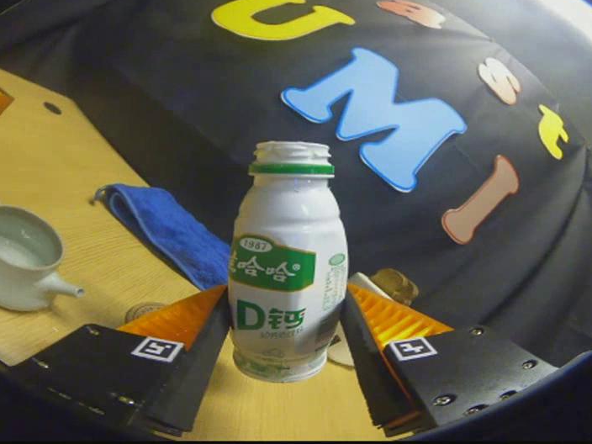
would the bottle be more than 3 centimetres across
(Y/N) Y
What depth does the camera see the bottle at? Roughly is fine. Don't use digits. ten centimetres
